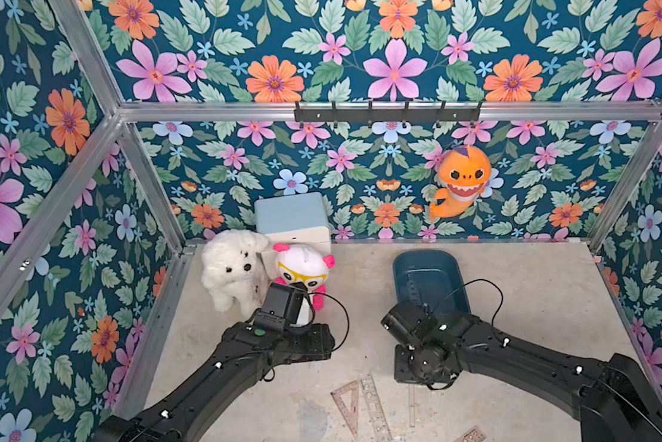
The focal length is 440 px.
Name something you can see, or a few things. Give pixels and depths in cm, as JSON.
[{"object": "clear ruler", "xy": [379, 425], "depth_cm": 90.1}, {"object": "orange shark plush toy", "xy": [463, 173], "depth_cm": 98.4}, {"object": "pink triangle ruler", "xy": [356, 385], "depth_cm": 95.3}, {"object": "black hook rail", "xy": [436, 113], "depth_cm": 93.4}]
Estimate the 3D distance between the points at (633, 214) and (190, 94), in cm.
109.1
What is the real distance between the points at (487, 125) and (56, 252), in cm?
92.4
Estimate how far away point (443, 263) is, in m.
1.11
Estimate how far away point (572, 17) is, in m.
0.82
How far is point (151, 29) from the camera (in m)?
0.83
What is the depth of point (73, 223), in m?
0.85
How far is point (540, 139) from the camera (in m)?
1.03
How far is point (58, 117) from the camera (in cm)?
80.8
